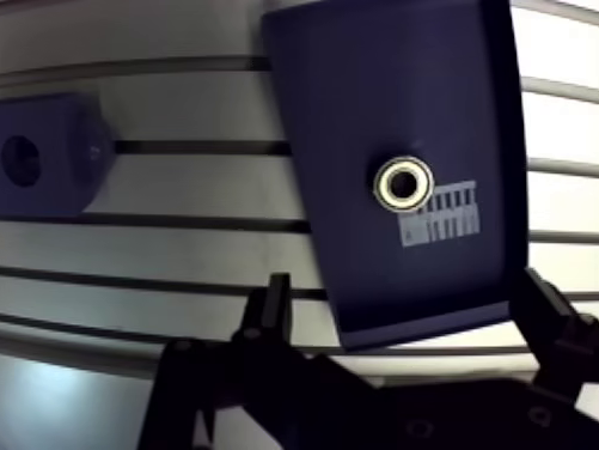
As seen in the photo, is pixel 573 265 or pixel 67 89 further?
pixel 573 265

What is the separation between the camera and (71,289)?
1.048 ft

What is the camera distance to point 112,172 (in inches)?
10.93

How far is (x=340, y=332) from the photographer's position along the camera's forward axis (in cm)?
28.2

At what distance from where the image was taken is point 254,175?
0.274 metres

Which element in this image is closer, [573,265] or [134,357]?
[573,265]

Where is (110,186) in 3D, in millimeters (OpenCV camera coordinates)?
(-123, -25, 281)

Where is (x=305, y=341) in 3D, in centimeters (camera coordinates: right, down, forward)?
(0.4, 8.4, 32.4)

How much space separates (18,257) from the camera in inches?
12.22

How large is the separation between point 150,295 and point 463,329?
0.712 ft

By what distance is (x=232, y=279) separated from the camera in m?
0.305

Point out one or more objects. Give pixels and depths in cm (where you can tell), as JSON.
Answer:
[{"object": "shallow dark blue tray", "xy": [331, 108], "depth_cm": 24.7}, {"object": "small metal ring bearing", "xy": [403, 182]}, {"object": "dark blue housing", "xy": [31, 150], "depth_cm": 27.0}]

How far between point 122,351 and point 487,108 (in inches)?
12.55

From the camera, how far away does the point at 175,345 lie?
120mm

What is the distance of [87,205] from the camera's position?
0.276 m

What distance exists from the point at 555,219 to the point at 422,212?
0.318ft

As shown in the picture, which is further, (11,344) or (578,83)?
(11,344)

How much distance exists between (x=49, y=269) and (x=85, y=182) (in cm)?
9.6
